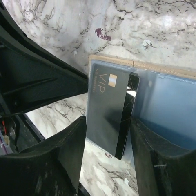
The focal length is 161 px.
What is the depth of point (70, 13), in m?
0.198
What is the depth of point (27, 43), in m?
0.159
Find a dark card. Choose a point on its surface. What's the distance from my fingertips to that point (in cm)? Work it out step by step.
Where the fingertips would meet: pixel (107, 120), depth ≈ 14.9 cm
Dark card: pixel (108, 108), depth ≈ 16.1 cm
Forward = object depth - fingertip depth = 16.1 - 14.9 = 1.2 cm
Right of the fingertips ≈ 0.1 cm
Down from the fingertips ≈ -1.0 cm
Distance = √(forward² + right² + down²) = √(1.2² + 0.1² + (-1.0)²) = 1.6 cm
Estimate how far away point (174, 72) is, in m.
0.127
